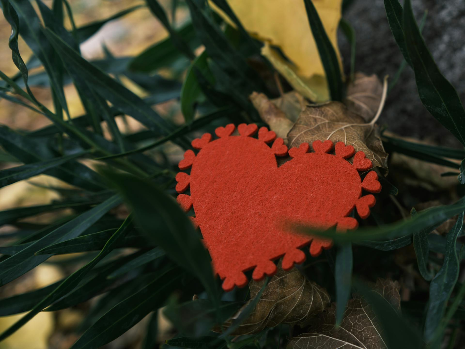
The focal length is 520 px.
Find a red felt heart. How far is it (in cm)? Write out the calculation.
Pixel: (268, 201)
Edge pixels: (185, 209), (375, 178)
Size in the image = sqrt((375 - 185)**2 + (209 - 178)**2) = 193 px
True size ~ 9.3 cm
Distance = focal length * true size / size in the image = 520 * 9.3 / 193 = 25.1 cm
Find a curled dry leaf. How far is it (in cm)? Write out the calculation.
Pixel: (282, 302)
Edge pixels: (216, 329), (321, 287)
Size in the image = sqrt((321 - 216)**2 + (329 - 287)**2) = 113 px
True size ~ 5.4 cm
Distance = focal length * true size / size in the image = 520 * 5.4 / 113 = 24.8 cm
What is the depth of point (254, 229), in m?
0.245
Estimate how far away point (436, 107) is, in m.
0.253
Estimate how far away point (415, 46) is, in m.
0.233
